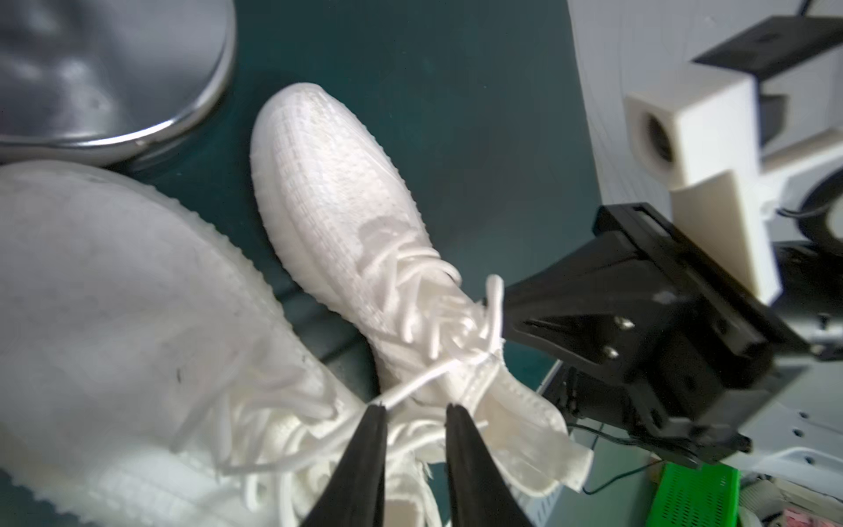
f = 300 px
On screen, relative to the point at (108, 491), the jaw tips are higher.
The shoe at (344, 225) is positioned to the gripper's left.
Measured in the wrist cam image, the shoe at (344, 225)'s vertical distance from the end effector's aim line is 1.3 inches up.
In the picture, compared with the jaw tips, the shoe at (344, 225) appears higher.
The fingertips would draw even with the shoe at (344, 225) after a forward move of 3.0 inches.
